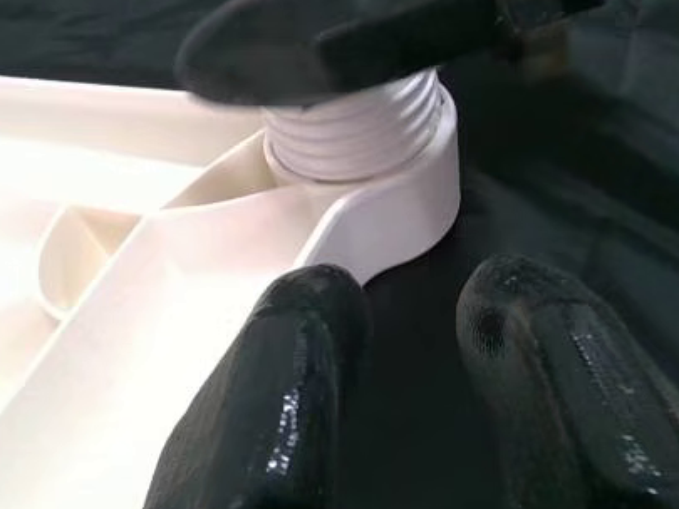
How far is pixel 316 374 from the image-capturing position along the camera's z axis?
0.236 ft

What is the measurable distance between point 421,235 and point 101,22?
0.755ft

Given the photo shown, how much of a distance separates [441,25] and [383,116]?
39 mm

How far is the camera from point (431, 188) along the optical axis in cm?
21.1

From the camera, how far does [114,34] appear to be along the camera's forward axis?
0.339 m

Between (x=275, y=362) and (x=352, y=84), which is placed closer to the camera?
(x=275, y=362)

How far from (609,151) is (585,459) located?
0.207m

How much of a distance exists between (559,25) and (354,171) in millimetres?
69

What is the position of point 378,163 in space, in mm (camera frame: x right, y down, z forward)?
(11, -27, 199)

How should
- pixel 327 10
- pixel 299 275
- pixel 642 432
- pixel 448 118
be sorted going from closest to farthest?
1. pixel 642 432
2. pixel 299 275
3. pixel 327 10
4. pixel 448 118

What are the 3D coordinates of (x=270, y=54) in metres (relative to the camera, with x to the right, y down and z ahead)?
(-0.016, -0.046, 0.158)

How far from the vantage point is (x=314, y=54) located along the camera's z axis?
15.1 cm

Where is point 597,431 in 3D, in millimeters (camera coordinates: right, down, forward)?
(24, 16, 61)

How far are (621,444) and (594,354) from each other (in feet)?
0.034

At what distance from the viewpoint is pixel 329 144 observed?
0.196 meters

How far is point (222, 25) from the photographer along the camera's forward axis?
0.164 meters

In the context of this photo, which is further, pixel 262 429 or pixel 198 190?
pixel 198 190

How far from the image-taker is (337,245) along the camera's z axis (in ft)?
0.658

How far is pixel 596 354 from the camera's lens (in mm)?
68

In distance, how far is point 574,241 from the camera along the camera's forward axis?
0.223m

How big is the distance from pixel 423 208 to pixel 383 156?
1.01 inches

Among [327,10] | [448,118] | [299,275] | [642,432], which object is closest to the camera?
[642,432]

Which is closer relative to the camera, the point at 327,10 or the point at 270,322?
the point at 270,322
